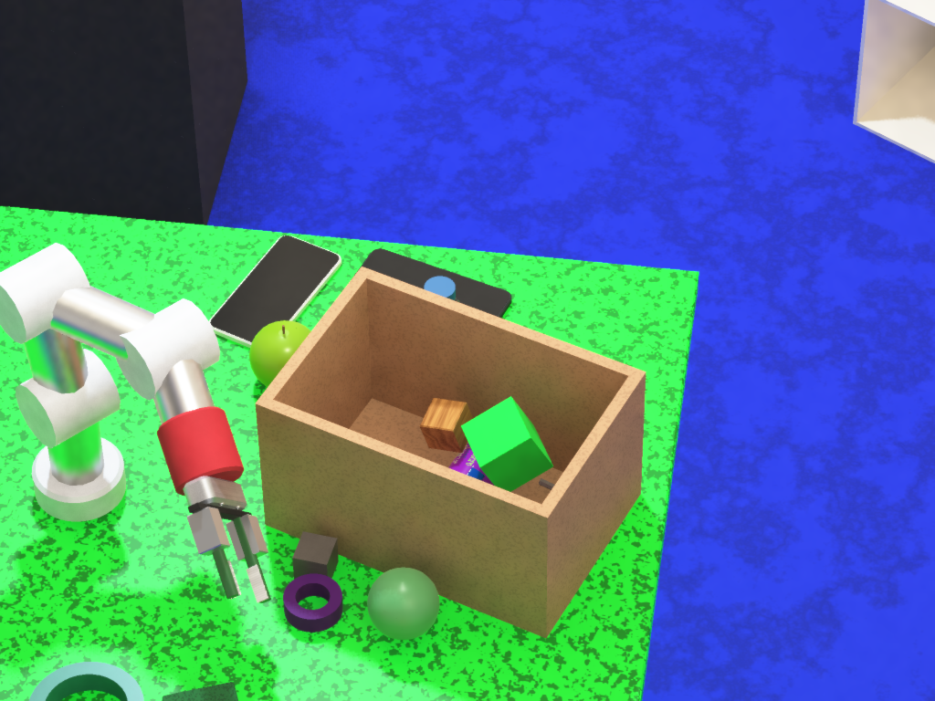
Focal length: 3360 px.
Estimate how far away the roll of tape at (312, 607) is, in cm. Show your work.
Actual size ≈ 5.7 cm
Opposite edges: (310, 574), (315, 632)
Size in pixels = √((315 − 310)² + (632 − 574)²) = 58 px
Distance = focal length × actual size / size in pixels = 3360 × 5.7 / 58 = 330.2 cm
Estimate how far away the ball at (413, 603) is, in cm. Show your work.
Actual size ≈ 6.6 cm
Opposite edges: (367, 603), (439, 603)
Size in pixels = 439 − 367 = 72 px
Distance = focal length × actual size / size in pixels = 3360 × 6.6 / 72 = 308.0 cm
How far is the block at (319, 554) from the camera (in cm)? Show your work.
Actual size ≈ 4.0 cm
Opposite edges: (294, 554), (337, 554)
Size in pixels = 337 − 294 = 43 px
Distance = focal length × actual size / size in pixels = 3360 × 4.0 / 43 = 312.6 cm
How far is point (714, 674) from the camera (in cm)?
384.8
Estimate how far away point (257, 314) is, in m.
3.38
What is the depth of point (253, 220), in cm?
437.1
